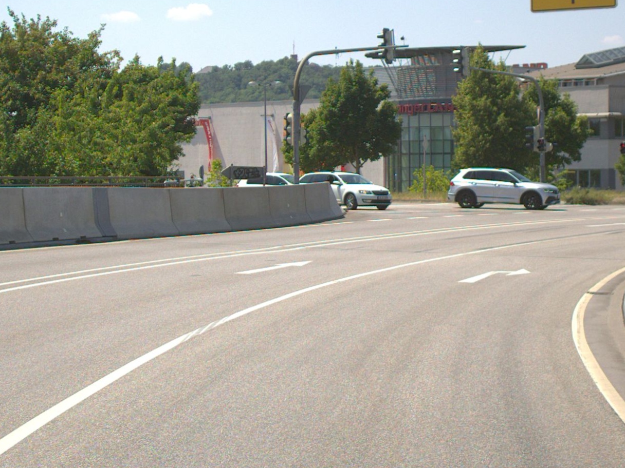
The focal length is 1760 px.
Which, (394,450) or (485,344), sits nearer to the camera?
(394,450)

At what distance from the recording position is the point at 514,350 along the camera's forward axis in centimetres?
1687

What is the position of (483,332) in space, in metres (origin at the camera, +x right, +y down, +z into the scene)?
(1.80, 1.04, 18.66)

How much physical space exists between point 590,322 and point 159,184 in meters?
29.6

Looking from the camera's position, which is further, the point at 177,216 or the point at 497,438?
the point at 177,216

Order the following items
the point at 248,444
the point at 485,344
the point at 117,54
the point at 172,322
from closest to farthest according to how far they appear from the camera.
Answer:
the point at 248,444, the point at 485,344, the point at 172,322, the point at 117,54

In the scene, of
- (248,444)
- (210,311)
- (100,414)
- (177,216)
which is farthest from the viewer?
(177,216)

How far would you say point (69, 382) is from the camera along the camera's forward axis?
43.9 ft

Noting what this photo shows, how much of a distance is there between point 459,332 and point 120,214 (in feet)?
71.7

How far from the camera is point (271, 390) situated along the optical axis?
13346 mm

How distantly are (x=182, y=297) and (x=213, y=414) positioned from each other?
424 inches

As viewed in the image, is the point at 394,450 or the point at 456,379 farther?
the point at 456,379

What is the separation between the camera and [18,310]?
1984 centimetres

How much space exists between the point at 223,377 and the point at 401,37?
55.7m

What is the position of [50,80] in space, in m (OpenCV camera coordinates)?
(-8.59, -4.99, 57.49)

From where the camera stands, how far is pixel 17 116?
57.2 metres

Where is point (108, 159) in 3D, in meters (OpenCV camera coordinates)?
(-6.05, -2.19, 51.94)

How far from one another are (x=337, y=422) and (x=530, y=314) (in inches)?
384

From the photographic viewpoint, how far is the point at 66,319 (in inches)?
736

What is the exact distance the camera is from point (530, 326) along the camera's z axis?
19549 mm

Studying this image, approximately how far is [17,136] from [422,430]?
37434 mm

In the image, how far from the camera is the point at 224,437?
10.7 meters

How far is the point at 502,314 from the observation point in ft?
69.0
